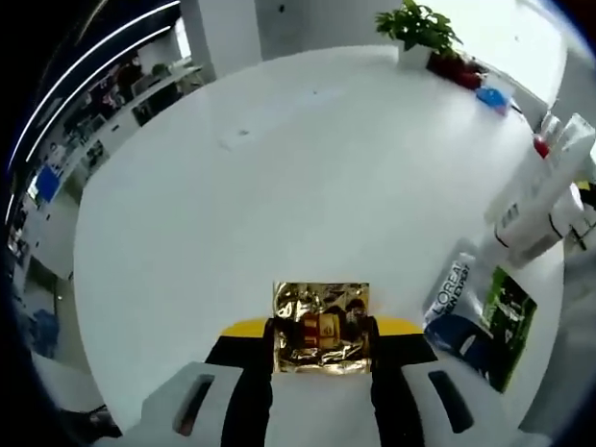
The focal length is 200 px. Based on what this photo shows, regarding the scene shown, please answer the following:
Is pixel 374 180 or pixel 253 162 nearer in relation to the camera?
pixel 374 180

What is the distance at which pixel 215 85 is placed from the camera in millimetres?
597

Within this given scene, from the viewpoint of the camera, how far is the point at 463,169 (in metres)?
0.224

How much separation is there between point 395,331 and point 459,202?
0.211 metres

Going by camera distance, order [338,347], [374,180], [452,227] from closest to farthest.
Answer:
[338,347] → [452,227] → [374,180]

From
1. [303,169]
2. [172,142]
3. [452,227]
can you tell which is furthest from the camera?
[172,142]

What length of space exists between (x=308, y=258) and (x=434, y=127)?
342 mm

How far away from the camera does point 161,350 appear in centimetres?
14.6

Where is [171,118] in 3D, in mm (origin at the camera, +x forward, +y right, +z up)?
(478, -396, 324)

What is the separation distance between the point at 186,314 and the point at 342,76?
0.643m

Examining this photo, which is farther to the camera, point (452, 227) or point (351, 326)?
point (452, 227)

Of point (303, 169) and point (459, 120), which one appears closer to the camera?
point (303, 169)

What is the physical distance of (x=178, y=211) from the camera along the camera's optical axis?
0.244m

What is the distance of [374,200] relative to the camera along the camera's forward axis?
210 mm

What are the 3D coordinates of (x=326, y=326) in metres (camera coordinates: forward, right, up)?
(0.114, 0.017, -0.064)

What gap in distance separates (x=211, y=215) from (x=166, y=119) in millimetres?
524

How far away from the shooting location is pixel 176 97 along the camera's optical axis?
6.322ft

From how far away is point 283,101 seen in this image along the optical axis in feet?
1.259

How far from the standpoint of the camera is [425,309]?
5.49 inches

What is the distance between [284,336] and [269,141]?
0.269 meters

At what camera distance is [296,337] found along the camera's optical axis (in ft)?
0.380

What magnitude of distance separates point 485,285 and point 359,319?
0.503 ft

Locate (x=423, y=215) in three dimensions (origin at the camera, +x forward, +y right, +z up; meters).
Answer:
(0.192, 0.136, 0.010)
